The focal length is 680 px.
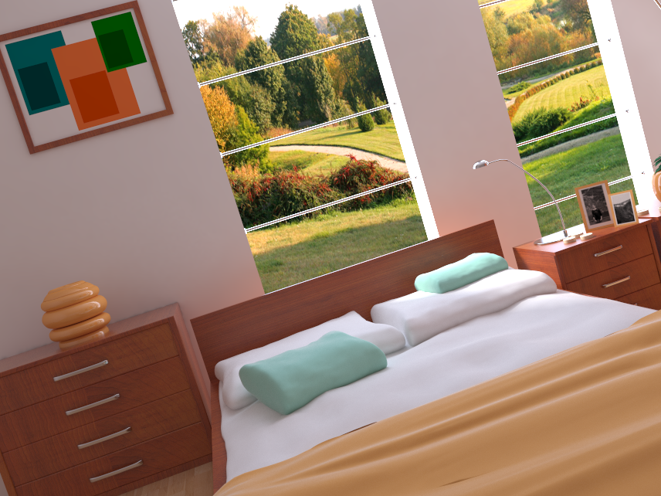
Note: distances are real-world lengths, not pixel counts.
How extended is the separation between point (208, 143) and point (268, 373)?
4.39 ft

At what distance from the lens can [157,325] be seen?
8.93 feet

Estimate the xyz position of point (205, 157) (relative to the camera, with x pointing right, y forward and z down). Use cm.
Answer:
(-57, 312, -41)

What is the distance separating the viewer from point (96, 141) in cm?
303

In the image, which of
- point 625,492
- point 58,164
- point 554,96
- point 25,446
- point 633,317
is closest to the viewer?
point 625,492

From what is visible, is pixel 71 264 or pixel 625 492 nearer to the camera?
pixel 625 492

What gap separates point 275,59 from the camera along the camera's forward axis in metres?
5.23

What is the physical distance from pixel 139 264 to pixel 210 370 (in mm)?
594

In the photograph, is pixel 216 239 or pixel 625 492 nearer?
pixel 625 492

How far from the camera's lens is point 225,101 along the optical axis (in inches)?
203

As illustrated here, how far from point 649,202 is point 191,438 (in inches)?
89.1

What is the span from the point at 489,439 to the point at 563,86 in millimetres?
4390

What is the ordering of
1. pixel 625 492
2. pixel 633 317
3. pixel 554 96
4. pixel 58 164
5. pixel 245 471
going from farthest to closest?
pixel 554 96 → pixel 58 164 → pixel 633 317 → pixel 245 471 → pixel 625 492

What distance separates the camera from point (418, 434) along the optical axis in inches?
62.7

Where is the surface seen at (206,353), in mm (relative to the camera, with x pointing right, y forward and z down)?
(-530, 2922, 451)

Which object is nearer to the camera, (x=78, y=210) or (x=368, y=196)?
(x=78, y=210)

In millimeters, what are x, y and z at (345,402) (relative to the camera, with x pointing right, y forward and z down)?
(45, 2039, 459)

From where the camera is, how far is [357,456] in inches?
62.3

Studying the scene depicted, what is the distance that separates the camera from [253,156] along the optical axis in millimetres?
5226

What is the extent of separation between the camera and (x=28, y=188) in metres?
3.00

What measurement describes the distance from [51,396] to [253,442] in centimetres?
113

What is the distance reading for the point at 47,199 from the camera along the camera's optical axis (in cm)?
301

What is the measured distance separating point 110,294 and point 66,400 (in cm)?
56
